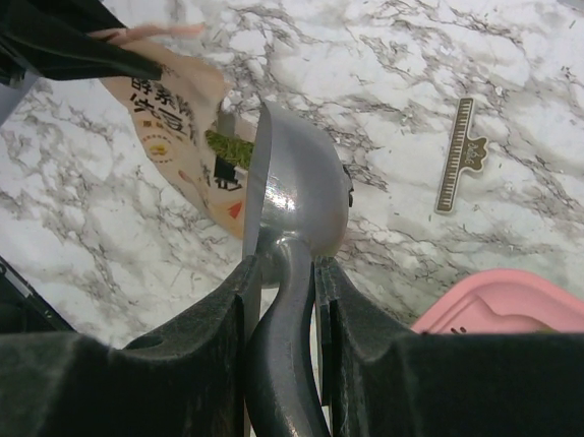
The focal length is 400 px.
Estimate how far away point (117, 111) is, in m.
0.581
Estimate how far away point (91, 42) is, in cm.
25.2
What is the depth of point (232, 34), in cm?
57.6
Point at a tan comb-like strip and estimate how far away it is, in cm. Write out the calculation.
Position in the image: (453, 154)
Opposite edges: (447, 153), (483, 161)
Apparent span = √((483 − 447)² + (161 − 153)²) = 37 px
True span ≈ 4.1 cm
Distance = focal length × true span / apparent span = 400 × 4.1 / 37 = 44.3 cm
